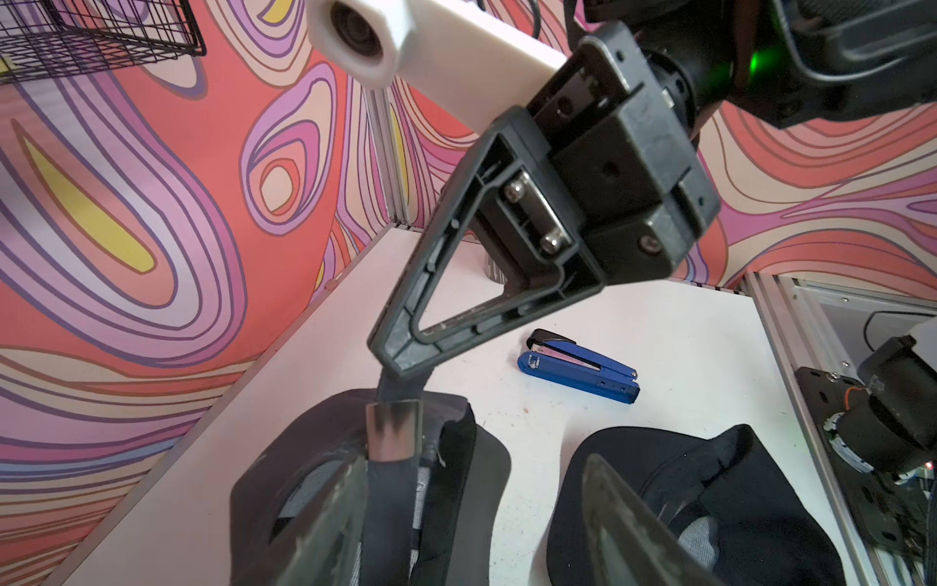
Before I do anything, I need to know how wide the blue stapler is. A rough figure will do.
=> It measures about 5 centimeters.
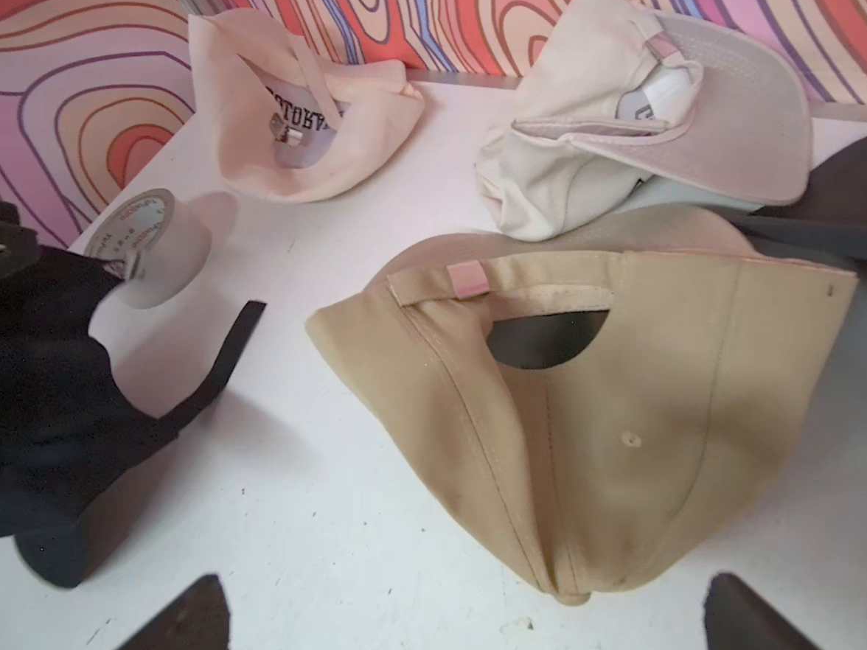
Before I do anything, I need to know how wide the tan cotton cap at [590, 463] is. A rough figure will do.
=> It measures about 17 centimeters.
